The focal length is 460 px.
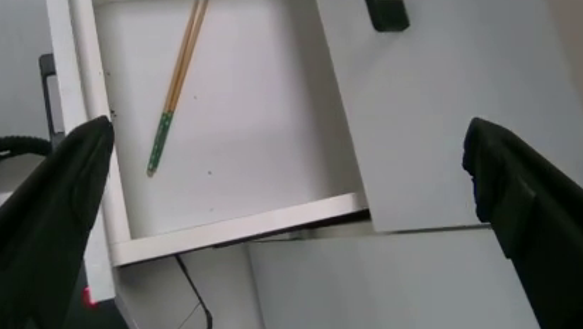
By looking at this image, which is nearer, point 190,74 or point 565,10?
point 565,10

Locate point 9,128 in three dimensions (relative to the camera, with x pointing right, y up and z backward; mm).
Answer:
(-524, 66, -812)

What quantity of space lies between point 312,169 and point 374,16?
28.2cm

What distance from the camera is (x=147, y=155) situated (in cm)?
52.5

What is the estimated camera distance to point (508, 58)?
0.807 feet

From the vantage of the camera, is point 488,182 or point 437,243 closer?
point 488,182

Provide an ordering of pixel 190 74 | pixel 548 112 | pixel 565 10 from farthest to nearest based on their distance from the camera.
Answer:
1. pixel 190 74
2. pixel 548 112
3. pixel 565 10

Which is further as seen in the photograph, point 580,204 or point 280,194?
point 280,194

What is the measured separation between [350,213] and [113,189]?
0.210 m

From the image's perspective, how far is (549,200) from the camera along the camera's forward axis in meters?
0.095

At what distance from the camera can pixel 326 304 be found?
1.697 ft

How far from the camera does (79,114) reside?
346 mm

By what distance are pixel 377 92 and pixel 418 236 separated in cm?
11.1

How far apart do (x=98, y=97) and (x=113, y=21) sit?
19.0 centimetres

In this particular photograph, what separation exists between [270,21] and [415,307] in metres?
0.388

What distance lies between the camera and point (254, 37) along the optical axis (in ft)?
1.897

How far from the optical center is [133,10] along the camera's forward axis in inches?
21.21

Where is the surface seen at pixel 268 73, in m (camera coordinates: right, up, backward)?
(-0.032, 0.115, -0.578)

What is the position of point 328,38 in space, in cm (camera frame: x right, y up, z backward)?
(3.2, 11.2, -41.3)

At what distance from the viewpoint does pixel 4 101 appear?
81.3 cm

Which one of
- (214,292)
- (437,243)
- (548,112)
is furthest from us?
(214,292)

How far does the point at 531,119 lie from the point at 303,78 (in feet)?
1.230

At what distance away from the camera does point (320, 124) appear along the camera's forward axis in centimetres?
58.6
